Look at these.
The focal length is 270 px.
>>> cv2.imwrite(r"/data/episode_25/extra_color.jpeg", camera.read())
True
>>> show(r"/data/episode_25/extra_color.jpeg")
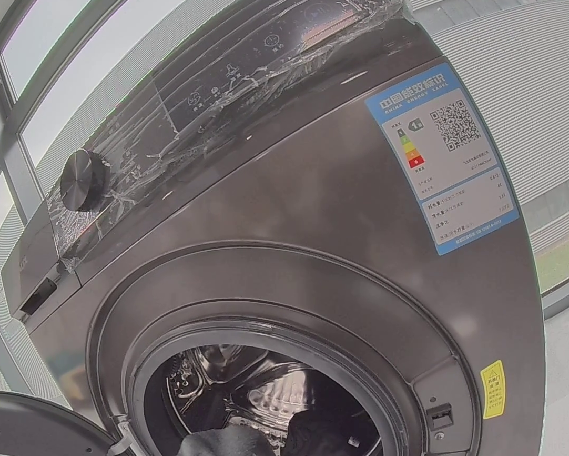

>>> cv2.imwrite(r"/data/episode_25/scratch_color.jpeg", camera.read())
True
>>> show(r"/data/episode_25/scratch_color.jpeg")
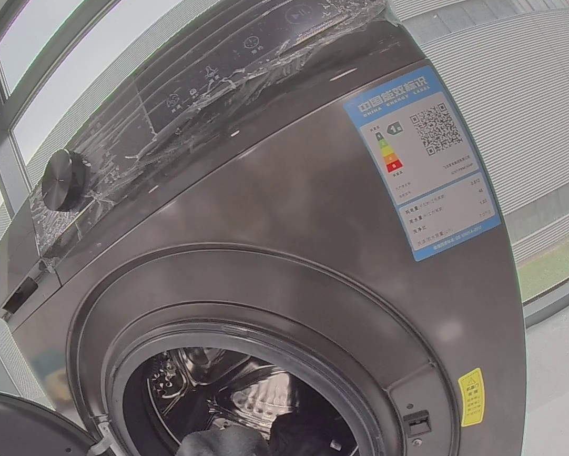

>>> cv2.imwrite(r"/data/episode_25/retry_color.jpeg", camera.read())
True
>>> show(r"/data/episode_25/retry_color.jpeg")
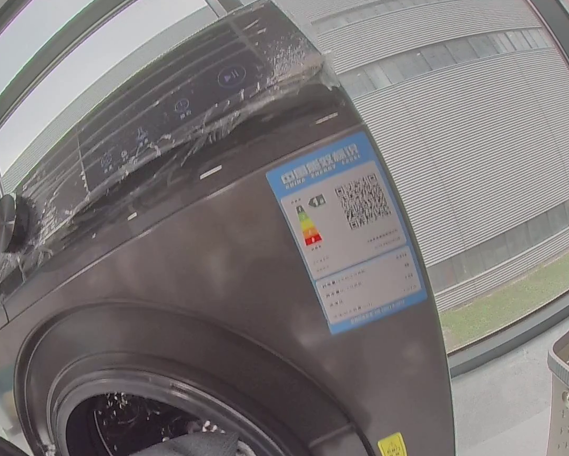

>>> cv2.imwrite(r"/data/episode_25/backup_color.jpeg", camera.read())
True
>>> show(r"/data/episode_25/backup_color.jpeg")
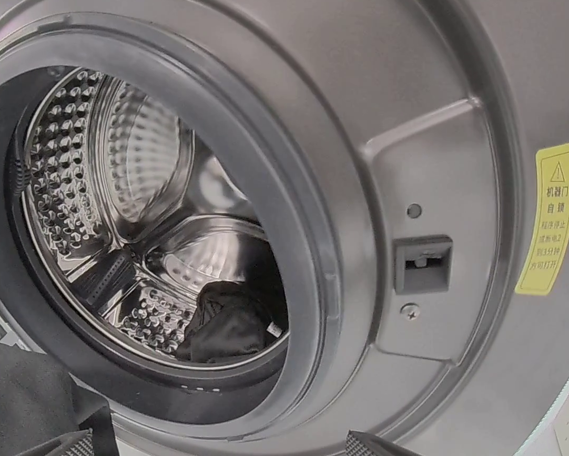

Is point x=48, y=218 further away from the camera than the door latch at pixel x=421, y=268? yes
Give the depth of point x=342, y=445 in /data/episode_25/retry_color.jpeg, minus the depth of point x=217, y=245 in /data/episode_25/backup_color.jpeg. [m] -0.276 m
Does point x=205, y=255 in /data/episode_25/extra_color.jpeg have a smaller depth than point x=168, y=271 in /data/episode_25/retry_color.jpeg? no
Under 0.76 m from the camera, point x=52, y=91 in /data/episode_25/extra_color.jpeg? no
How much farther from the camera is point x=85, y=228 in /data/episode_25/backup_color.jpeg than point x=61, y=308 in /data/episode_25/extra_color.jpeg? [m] 0.172 m
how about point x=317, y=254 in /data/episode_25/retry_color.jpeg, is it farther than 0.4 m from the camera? no
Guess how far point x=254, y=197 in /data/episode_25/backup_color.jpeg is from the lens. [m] 0.101 m
